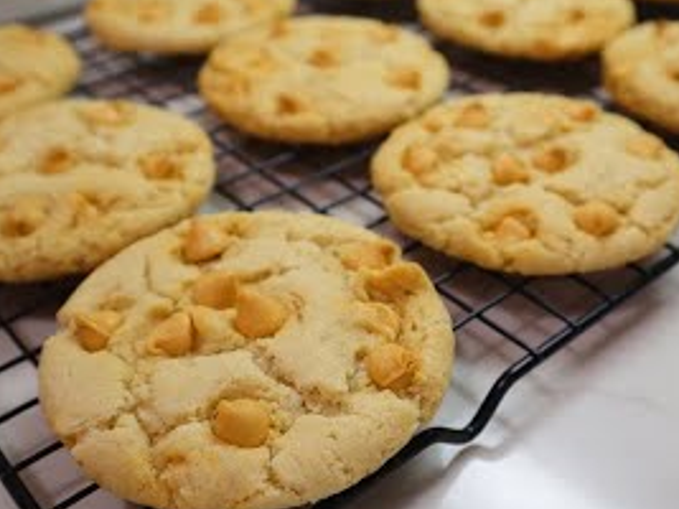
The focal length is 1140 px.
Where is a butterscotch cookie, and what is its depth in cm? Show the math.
Location: (247, 365)
Endpoints: (44, 400), (451, 329)
Size in pixels = sqrt((451 - 44)^2 + (400 - 329)^2) = 413 px
Physical size: about 8.8 cm
Depth = focal length * physical size / size in pixels = 1140 * 8.8 / 413 = 24.3 cm
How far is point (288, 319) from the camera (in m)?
0.251
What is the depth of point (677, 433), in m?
0.252
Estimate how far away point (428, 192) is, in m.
0.290
